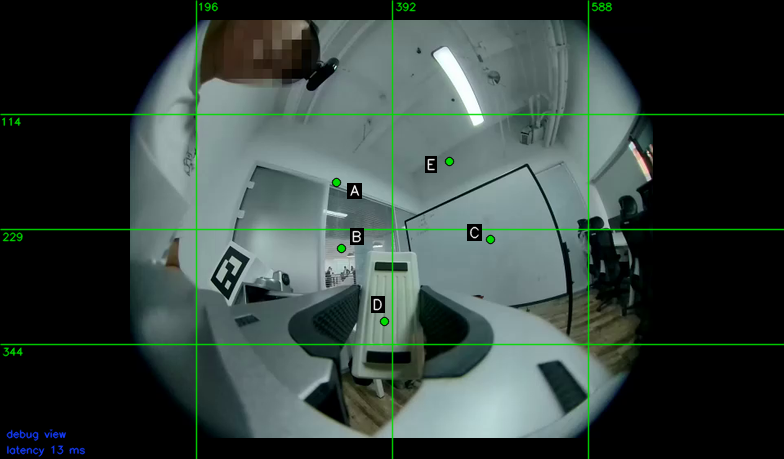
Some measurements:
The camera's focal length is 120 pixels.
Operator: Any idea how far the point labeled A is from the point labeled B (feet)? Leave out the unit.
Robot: 3.0
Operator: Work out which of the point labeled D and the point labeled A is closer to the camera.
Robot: point labeled D
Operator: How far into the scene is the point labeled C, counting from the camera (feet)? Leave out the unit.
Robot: 2.4
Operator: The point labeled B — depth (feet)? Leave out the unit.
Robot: 4.7
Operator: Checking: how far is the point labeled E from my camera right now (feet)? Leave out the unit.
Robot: 8.8
